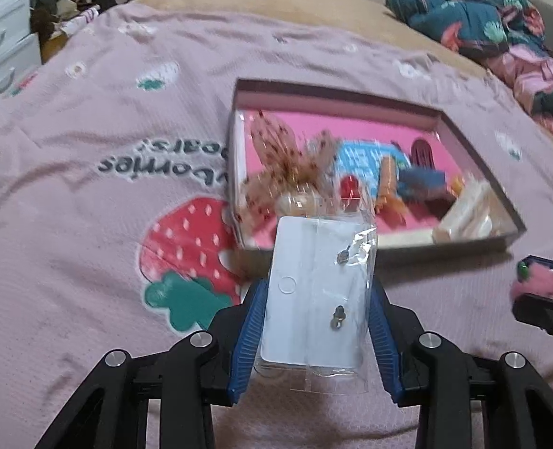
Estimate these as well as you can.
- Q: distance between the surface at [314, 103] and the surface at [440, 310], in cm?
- 27.6 centimetres
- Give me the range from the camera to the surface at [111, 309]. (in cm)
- 17.0 centimetres
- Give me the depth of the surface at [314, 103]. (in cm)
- 34.1 centimetres
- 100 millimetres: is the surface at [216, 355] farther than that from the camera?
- no
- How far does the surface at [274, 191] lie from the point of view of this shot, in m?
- 0.223 metres
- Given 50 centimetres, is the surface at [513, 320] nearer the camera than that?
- yes
